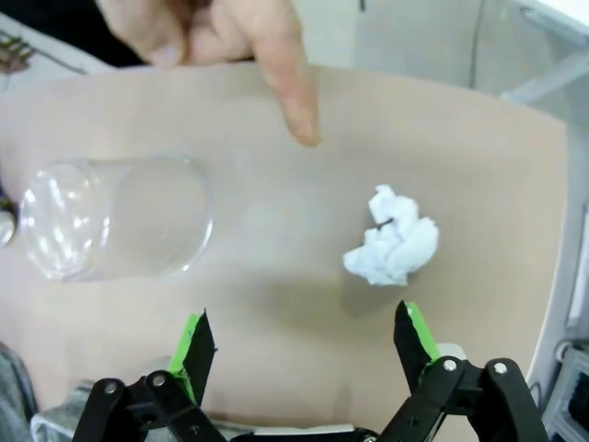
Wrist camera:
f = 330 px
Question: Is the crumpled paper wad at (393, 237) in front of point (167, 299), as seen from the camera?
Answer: Yes.

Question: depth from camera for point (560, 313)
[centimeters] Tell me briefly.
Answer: From where the picture was taken, point (560, 313) is about 103.4 cm away.

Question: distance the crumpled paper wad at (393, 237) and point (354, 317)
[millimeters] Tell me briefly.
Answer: A string stretched from the crumpled paper wad at (393, 237) to point (354, 317) would measure 70 mm.

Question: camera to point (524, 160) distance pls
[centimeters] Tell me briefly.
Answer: Point (524, 160) sits 20.7 cm from the camera.

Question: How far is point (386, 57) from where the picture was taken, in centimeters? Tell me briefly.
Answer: Relative to the camera, point (386, 57) sits at a depth of 104.8 cm.

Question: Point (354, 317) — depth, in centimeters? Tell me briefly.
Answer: The z-distance from the camera to point (354, 317) is 22.6 cm.

